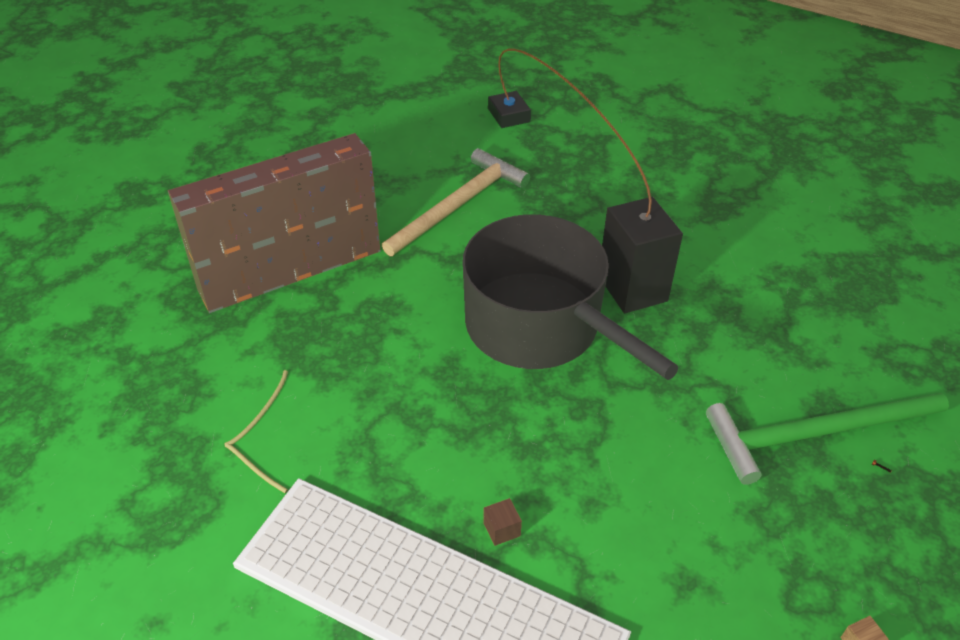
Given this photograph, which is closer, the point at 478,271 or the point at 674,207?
the point at 478,271

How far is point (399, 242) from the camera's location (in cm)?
141.2

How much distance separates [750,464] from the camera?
1.12 m

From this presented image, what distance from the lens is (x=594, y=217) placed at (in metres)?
1.49

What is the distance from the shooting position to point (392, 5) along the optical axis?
1.99 metres

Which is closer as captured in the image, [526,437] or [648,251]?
[526,437]

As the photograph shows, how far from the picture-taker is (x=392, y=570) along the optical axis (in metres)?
1.03

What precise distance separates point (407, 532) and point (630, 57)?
1171mm

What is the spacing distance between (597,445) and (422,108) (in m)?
0.82

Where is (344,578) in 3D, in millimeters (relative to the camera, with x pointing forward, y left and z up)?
(1021, 152, -290)

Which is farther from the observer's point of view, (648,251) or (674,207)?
(674,207)

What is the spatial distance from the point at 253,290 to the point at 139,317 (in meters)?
0.17

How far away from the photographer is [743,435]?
3.783 feet

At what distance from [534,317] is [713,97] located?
797 mm

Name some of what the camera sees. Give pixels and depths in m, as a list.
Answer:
- box (278, 220): 1.286 m
- keyboard (401, 578): 1.021 m

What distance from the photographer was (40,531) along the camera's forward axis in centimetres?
107.9

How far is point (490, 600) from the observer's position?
3.293 feet

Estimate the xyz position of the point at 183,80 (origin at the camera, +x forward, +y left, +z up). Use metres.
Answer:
(1.772, 0.578, 0.467)
